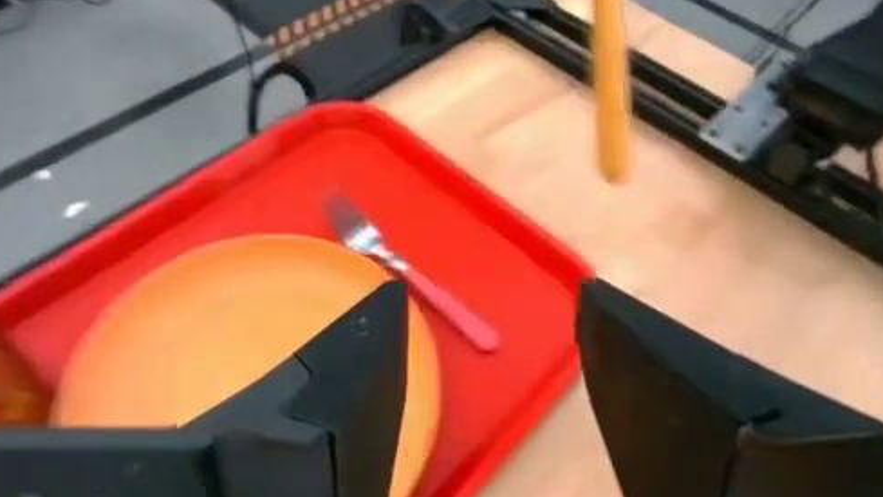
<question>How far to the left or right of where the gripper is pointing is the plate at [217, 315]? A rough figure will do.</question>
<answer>left 18 cm</answer>
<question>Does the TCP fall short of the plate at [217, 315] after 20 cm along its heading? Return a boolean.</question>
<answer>true</answer>
